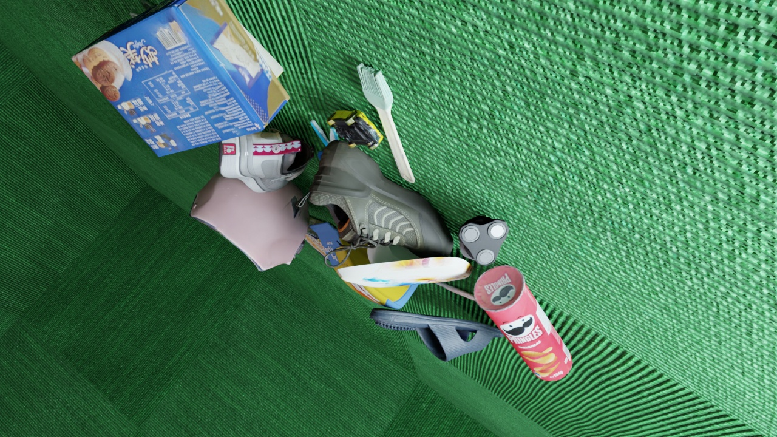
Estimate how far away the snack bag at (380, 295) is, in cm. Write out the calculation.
Edge pixels: (311, 224), (406, 302)
True size across the line of sight ≈ 23.3 cm
Apparent size = √((406 − 311)² + (302 − 224)²) = 123 px
Focal length ≈ 560 px
Distance = focal length × true size ÷ apparent size = 560 × 23.3 ÷ 123 = 106.1 cm
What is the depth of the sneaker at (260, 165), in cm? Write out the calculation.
Edge pixels: (219, 154), (313, 154)
True size across the line of sight ≈ 15.4 cm
Apparent size = 313 − 219 = 94 px
Distance = focal length × true size ÷ apparent size = 560 × 15.4 ÷ 94 = 91.7 cm
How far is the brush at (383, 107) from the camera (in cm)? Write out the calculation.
Edge pixels: (360, 63), (414, 182)
True size across the line of sight ≈ 15.2 cm
Apparent size = √((414 − 360)² + (182 − 63)²) = 131 px
Distance = focal length × true size ÷ apparent size = 560 × 15.2 ÷ 131 = 65.0 cm
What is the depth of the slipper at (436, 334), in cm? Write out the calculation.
Edge pixels: (369, 316), (503, 335)
True size across the line of sight ≈ 25.2 cm
Apparent size = √((503 − 369)² + (335 − 316)²) = 135 px
Distance = focal length × true size ÷ apparent size = 560 × 25.2 ÷ 135 = 104.5 cm
